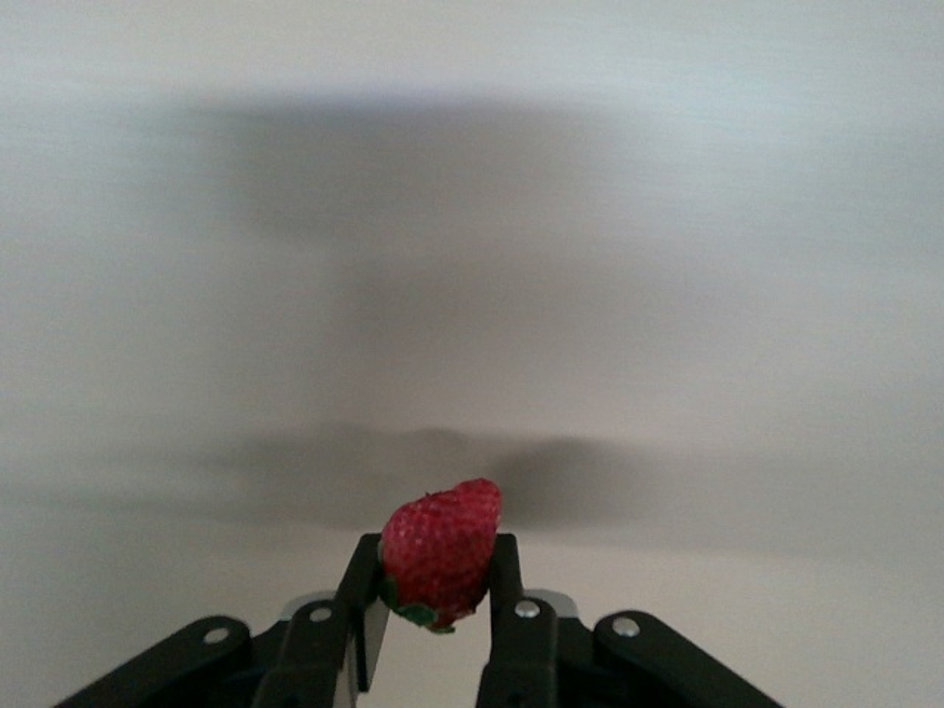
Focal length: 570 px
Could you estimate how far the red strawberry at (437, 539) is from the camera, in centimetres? The camera is 13.2cm from the red strawberry at (437, 539).
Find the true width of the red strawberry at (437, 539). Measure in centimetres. I'd estimate 2.6cm.
